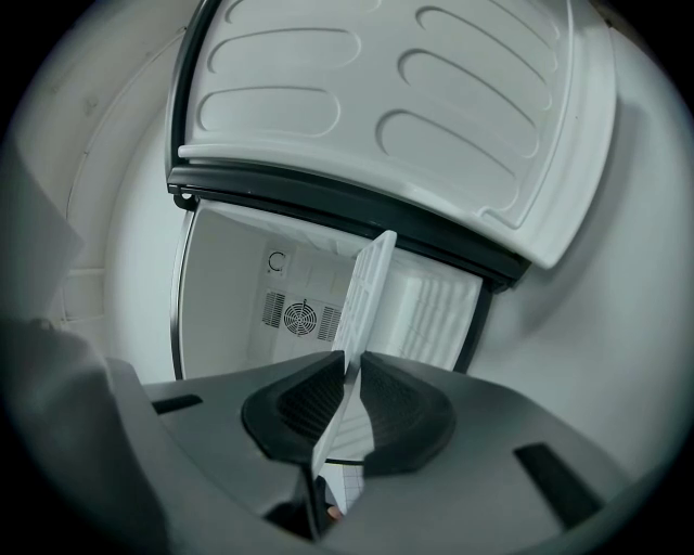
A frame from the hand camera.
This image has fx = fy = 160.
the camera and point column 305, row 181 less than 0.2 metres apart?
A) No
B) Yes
B

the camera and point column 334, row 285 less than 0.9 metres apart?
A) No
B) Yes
B

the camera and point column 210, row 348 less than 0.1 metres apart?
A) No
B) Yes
A

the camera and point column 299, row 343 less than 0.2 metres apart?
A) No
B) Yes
A

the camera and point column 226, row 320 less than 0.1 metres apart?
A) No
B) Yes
A

